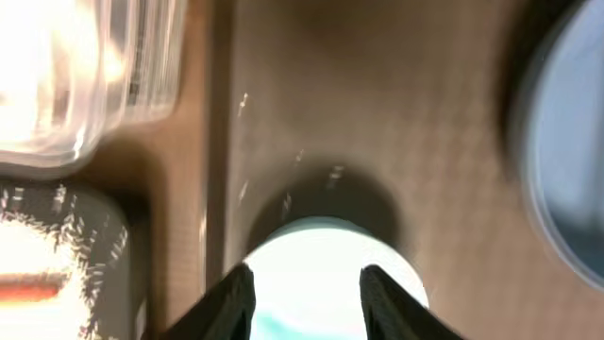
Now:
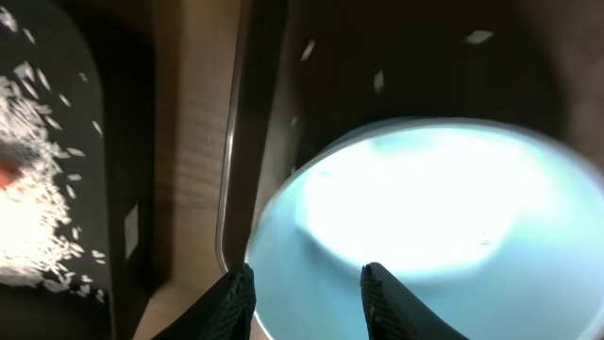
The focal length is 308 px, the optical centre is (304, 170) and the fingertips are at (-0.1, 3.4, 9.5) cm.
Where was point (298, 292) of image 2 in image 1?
out of view
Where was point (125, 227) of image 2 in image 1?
[136, 319]
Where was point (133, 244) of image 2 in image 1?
[141, 330]
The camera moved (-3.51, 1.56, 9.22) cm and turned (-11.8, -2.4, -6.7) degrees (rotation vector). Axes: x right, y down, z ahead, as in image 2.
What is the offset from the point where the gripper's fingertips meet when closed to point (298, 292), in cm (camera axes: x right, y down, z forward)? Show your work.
Same point in image 1: out of view, so can't triangulate
Estimated depth ≈ 13.9 cm
Right of the camera = (x - centre x) * depth / focal length = (298 - 304) * 13.9 / 308 = -0.3 cm
Down from the camera = (y - centre y) * depth / focal length = (292 - 170) * 13.9 / 308 = 5.5 cm
From the fingertips = (right, down, depth) - fingertips = (-0.3, 5.5, 13.9) - (-0.1, 3.4, 9.5) = (-0.2, 2.1, 4.4) cm
Would the fingertips close on that exact spot? no
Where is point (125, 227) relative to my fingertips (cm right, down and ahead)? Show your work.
Same point in image 1: (136, 319)
Lens distortion: small, but the point shifts too little to triangulate reliably
Estimated depth ≈ 13.0 cm
Right of the camera = (x - centre x) * depth / focal length = (125 - 304) * 13.0 / 308 = -7.6 cm
Down from the camera = (y - centre y) * depth / focal length = (227 - 170) * 13.0 / 308 = 2.4 cm
From the fingertips = (right, down, depth) - fingertips = (-7.6, 2.4, 13.0) - (-0.1, 3.4, 9.5) = (-7.5, -1.0, 3.5) cm
Would the fingertips close on that exact spot? no
